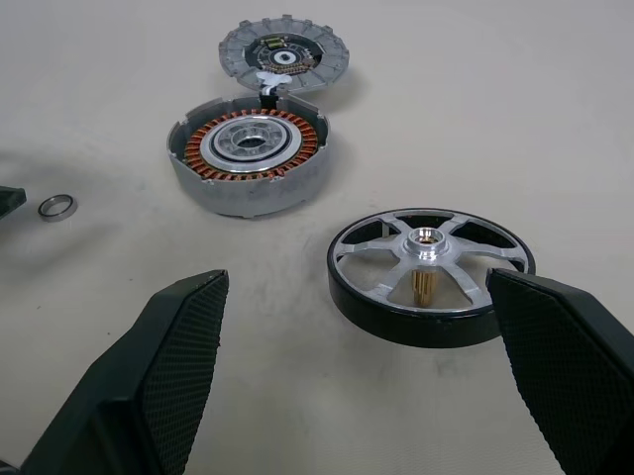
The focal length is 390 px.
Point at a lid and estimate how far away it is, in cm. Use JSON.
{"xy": [302, 49], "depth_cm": 29.3}
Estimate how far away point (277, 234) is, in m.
0.211
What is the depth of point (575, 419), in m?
0.069
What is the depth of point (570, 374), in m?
0.070
